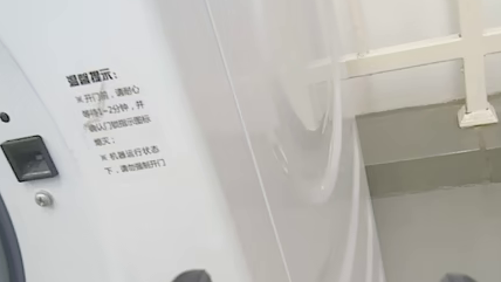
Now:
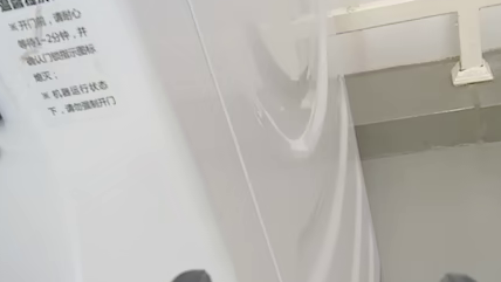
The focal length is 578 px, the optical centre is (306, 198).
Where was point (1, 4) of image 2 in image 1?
[70, 80]
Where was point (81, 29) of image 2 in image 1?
[139, 102]
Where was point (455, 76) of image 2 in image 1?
[462, 119]
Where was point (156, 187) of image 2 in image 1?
[196, 237]
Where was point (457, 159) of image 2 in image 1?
[463, 199]
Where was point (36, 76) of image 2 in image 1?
[96, 141]
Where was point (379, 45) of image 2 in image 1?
[388, 87]
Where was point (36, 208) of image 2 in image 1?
[83, 253]
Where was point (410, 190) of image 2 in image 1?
[418, 228]
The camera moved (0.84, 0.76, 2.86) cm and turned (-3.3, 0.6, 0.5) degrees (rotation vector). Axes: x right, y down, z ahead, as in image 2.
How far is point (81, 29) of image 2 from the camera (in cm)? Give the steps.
Same point in image 1: (139, 102)
Lens distortion: small
Without the rotation = (139, 102) rotated by (3.3, -0.6, -0.5) degrees = (130, 69)
Parallax in x = 130 − 81 = 49 px
Pixels from centre = 130 − 306 = -176 px
Depth = (focal length × move right − pixels from centre × move ahead) / parallax = (578 × 0.84 − (-176) × 2.86) / 49 = (485.52 − (-503.36)) / 49 = 988.88 / 49 = 20.2 cm
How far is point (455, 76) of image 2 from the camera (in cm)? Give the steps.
Same point in image 1: (462, 119)
Lens distortion: small
Without the rotation = (462, 119) rotated by (3.3, -0.6, -0.5) degrees = (456, 84)
Parallax in y = 84 − 76 = 8 px, too small to triangulate
Depth ≈ 106.0 cm
